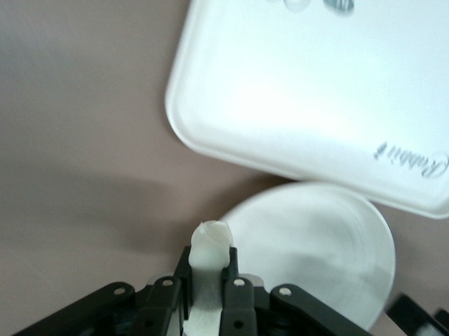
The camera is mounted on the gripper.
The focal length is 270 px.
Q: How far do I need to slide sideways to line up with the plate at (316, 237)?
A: Right: 3.6in
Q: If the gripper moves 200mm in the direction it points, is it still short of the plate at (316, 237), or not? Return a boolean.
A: False
